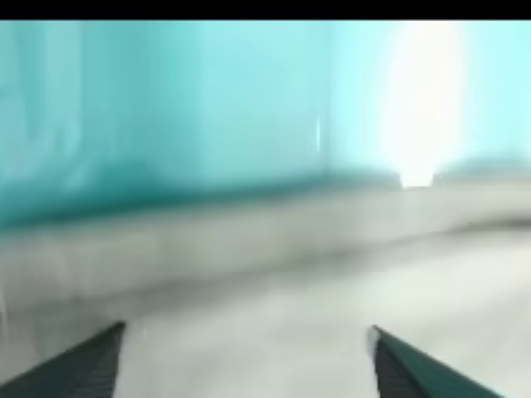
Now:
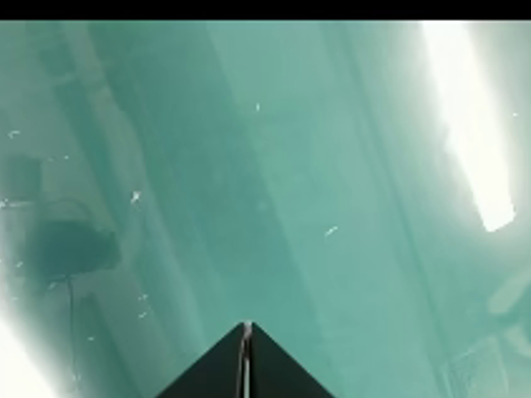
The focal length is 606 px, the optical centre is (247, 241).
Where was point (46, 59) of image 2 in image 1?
out of view
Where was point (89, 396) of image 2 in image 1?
out of view
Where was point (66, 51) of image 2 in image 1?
out of view
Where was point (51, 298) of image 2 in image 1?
out of view
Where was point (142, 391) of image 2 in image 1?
out of view
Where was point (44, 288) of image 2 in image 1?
out of view
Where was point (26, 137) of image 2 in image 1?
out of view
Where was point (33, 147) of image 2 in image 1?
out of view
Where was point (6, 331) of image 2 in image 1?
out of view
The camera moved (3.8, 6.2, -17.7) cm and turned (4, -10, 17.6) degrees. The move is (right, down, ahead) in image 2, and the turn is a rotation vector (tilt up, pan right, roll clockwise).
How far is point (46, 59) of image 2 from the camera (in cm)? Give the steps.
Same point in image 1: out of view, so can't triangulate
Depth: about 34.4 cm
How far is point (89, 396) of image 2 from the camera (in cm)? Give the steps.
Same point in image 1: out of view, so can't triangulate
Depth: about 37.4 cm
